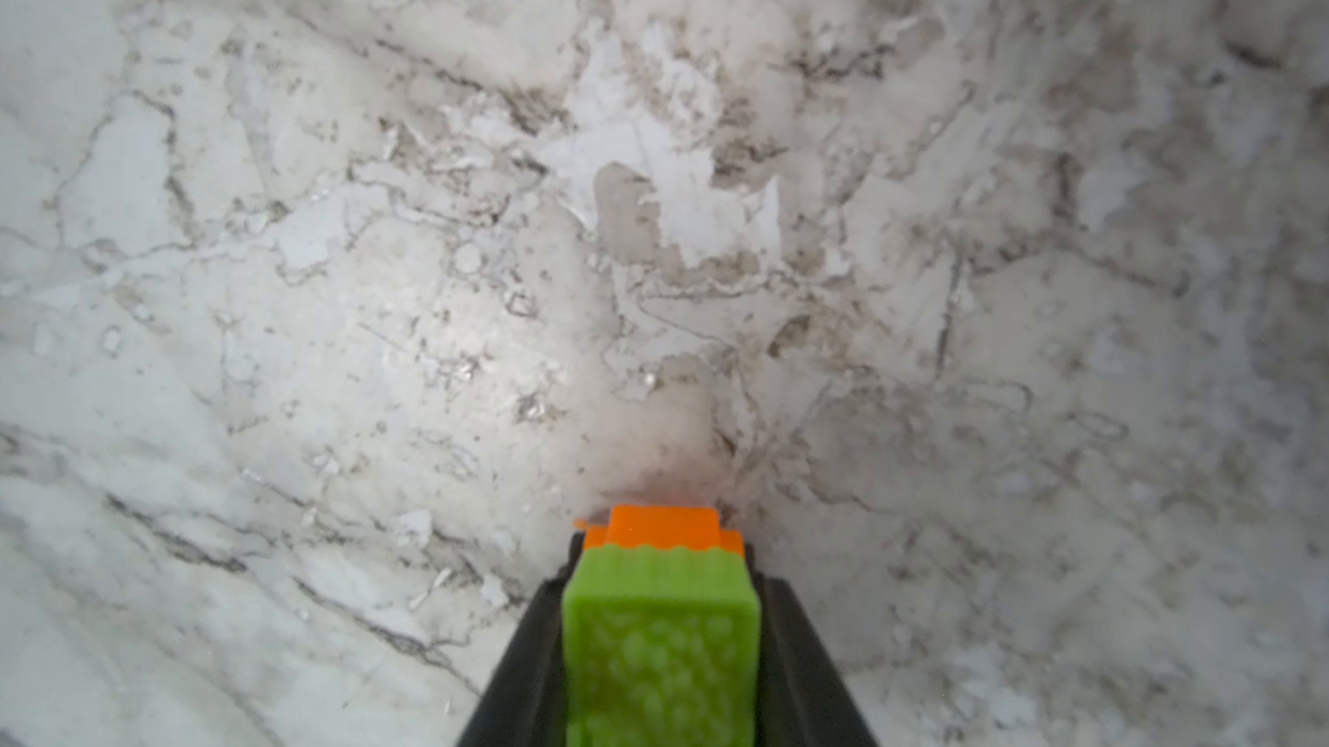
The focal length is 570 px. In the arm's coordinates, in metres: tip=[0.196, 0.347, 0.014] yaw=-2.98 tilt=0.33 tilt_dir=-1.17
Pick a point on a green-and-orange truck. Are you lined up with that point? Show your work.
Green-and-orange truck: pixel (659, 635)
Going straight down, the gripper lands at: (652, 620)
Offset right in the picture ≈ 0.003 m
Offset up in the picture ≈ 0.011 m, after correcting for the viewing angle (in raw pixels, the point is below the landing spot)
Picture right, in the arm's axes = (cos(yaw), sin(yaw)) = (cos(-2.98), sin(-2.98)) = (-0.987, -0.161)
Picture up, in the arm's axes = (-sin(yaw), cos(yaw)) = (0.161, -0.987)
Move = offset right * picture right + offset up * picture up = 0.003 * (-0.987, -0.161) + 0.011 * (0.161, -0.987) = (-0.001, -0.011) m
New position = tip + move = (0.196, 0.347) + (-0.001, -0.011) = (0.195, 0.336) m
Distance to move = sqrt((-0.001)^2 + (-0.011)^2) = 0.011 m
Lined up (within 0.02 m)? 0.011 < 0.02, so yes
